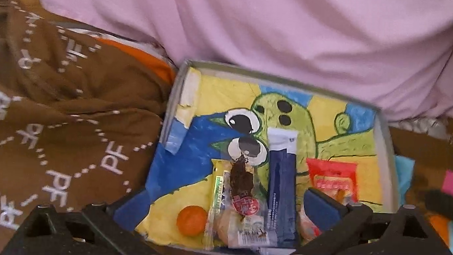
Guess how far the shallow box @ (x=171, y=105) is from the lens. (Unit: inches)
That's 12.3 in.

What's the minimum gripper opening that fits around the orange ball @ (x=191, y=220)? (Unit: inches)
Close to 1.3 in.

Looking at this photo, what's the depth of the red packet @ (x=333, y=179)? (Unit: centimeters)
It's about 28.8 cm away.

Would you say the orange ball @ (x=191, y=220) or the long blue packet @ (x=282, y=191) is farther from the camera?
The long blue packet.

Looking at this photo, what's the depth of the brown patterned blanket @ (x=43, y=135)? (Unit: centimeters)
Around 21.1 cm.

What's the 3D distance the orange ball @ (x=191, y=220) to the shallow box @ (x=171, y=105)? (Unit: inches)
Somewhere around 5.8 in.

